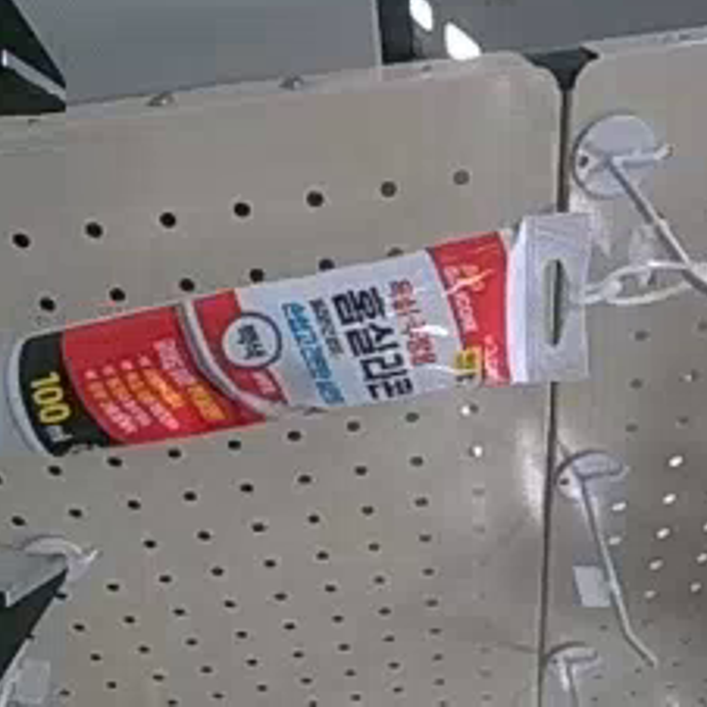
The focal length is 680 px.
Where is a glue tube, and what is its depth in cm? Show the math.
Location: (420, 323)
Edge pixels: (293, 278), (313, 411)
Size in pixels = sqrt((313 - 293)^2 + (411 - 278)^2) = 134 px
True size: about 3.8 cm
Distance from the camera = focal length * true size / size in pixels = 680 * 3.8 / 134 = 19.3 cm
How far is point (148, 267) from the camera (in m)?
0.273
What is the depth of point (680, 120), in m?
0.264
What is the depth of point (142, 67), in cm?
25.8
